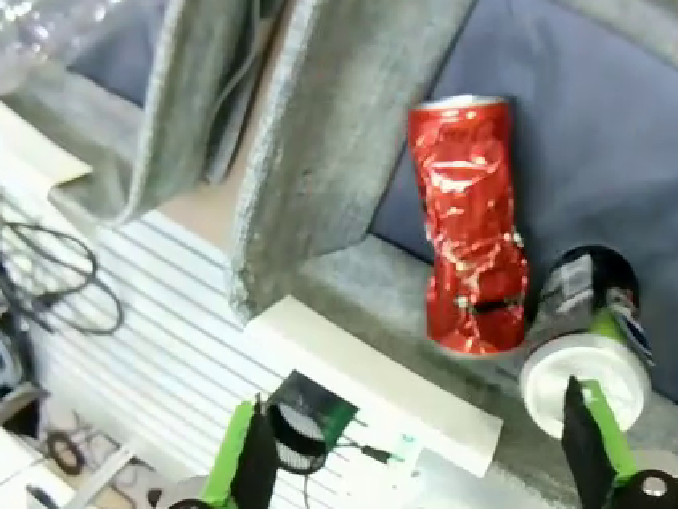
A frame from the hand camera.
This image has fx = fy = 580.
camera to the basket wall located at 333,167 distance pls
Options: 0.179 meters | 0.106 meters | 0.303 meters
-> 0.303 meters
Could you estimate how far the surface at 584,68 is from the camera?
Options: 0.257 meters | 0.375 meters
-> 0.257 meters
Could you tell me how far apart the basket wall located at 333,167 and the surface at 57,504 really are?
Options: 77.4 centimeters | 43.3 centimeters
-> 77.4 centimeters
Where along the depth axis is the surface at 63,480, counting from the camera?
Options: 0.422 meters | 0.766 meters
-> 0.766 meters
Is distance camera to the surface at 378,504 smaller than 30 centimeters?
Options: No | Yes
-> No
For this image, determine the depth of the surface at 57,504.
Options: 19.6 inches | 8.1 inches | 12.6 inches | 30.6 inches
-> 30.6 inches
